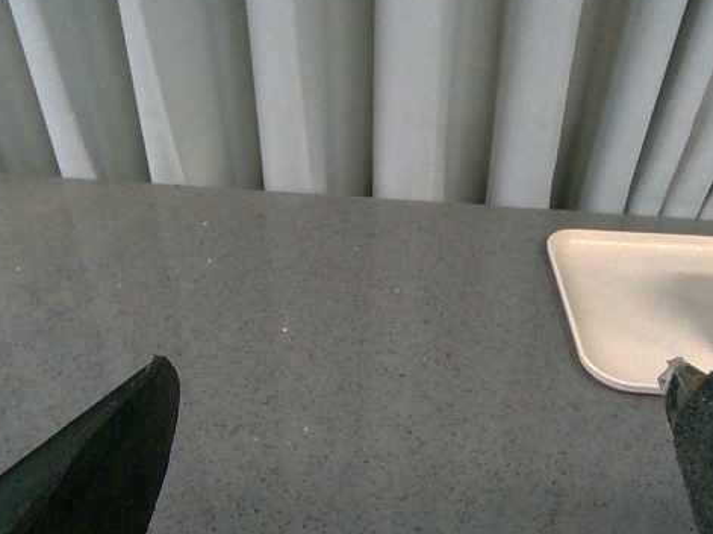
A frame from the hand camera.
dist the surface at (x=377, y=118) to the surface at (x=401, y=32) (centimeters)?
Estimated: 9.7cm.
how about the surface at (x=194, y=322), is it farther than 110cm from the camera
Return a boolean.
false
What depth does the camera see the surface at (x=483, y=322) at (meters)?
0.495m.
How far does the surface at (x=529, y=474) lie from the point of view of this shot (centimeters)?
Around 36.9cm.
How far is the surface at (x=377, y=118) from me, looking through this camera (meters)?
Its depth is about 0.643m.
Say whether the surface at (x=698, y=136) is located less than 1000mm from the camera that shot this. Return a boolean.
true
